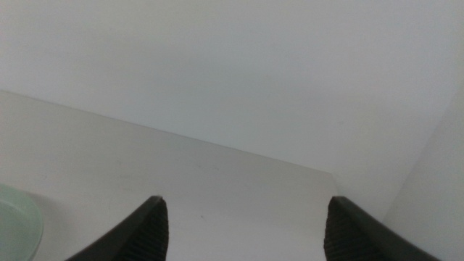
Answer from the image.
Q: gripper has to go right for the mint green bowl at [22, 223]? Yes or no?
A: no
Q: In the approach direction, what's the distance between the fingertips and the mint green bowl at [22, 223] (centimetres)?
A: 21.0 cm
